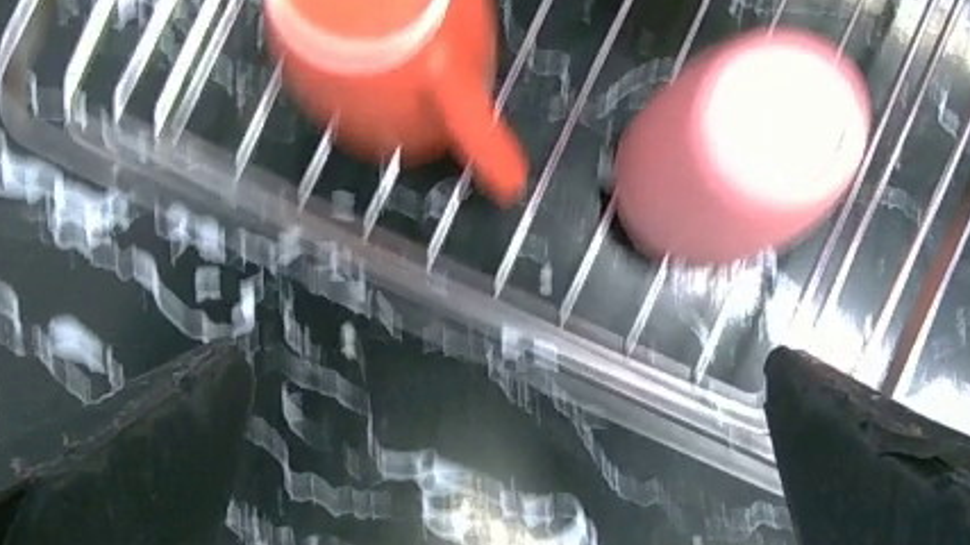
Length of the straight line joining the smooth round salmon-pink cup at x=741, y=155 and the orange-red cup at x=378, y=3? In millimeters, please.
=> 117
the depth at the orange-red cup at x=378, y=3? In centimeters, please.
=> 26.6
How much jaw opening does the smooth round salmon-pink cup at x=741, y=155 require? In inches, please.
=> 2.5
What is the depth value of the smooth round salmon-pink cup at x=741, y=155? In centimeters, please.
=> 26.1
